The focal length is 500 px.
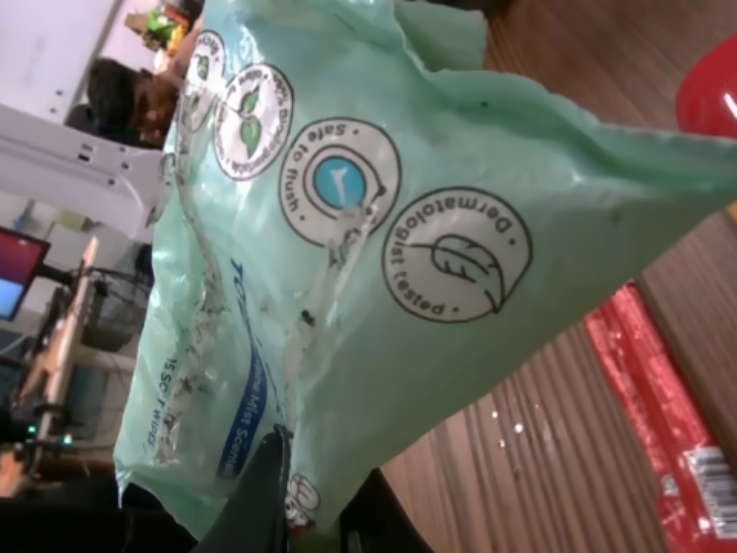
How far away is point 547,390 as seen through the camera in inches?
11.09

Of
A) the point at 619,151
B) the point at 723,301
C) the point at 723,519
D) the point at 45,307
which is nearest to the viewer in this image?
the point at 619,151

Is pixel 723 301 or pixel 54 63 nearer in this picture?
pixel 723 301

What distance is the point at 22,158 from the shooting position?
0.33m

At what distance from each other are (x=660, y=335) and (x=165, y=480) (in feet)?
0.75

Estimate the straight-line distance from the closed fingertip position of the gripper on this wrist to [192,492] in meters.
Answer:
0.03

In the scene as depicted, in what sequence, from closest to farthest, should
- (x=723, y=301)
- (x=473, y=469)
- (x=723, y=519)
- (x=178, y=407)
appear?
(x=178, y=407), (x=723, y=519), (x=723, y=301), (x=473, y=469)

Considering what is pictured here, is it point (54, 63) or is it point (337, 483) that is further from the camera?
point (54, 63)

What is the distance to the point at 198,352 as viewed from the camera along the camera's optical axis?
9.5cm

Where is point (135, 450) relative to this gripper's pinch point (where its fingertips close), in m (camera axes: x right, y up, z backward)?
(-0.040, -0.004, -0.009)

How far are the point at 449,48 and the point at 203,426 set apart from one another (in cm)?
8.2

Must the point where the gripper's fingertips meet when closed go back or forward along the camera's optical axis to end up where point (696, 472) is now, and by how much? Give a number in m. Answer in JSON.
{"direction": "forward", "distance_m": 0.115}

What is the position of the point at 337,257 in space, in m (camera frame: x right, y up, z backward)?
(-0.004, 0.002, -0.064)

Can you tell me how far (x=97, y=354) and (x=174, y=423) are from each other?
6.479 feet

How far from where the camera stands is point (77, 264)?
7.033ft

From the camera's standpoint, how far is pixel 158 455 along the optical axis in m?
0.10

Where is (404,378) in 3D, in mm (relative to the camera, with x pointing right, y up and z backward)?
(4, -13, -62)

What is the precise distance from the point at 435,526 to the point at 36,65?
2679mm

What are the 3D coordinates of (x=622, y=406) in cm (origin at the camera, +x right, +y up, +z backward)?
(12.1, -6.2, -25.1)

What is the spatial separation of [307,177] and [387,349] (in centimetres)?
2.6

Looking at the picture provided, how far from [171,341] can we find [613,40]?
1.132 ft

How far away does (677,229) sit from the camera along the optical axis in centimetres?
5.8

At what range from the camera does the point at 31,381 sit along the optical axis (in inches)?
73.04

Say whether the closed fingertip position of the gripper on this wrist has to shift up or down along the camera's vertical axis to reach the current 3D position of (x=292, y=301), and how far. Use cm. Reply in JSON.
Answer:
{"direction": "up", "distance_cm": 3.1}

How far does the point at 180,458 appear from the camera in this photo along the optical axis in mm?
100

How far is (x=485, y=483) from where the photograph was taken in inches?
11.40

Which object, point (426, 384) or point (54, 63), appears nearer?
point (426, 384)
